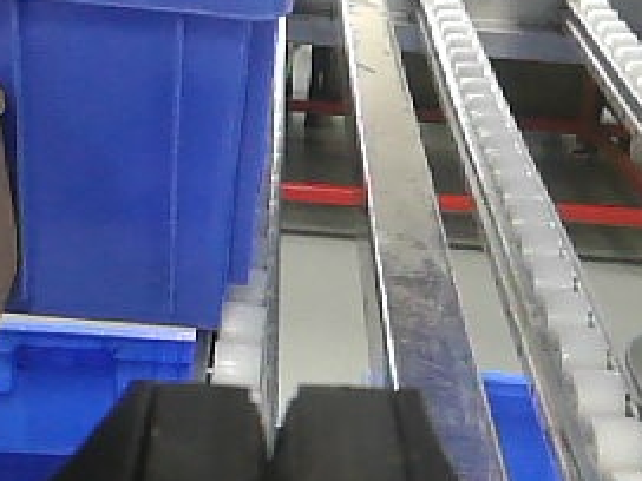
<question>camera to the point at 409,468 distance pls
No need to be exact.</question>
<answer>~10 centimeters</answer>
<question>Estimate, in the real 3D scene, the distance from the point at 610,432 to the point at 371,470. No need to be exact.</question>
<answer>~40 centimeters</answer>
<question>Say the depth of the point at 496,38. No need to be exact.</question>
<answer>~110 centimeters</answer>
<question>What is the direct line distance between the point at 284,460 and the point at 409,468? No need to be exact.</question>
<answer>~1 centimeter</answer>
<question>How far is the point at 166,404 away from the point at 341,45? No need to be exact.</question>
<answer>~79 centimeters</answer>
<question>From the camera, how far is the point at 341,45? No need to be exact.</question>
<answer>~89 centimeters</answer>
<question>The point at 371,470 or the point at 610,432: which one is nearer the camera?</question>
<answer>the point at 371,470</answer>
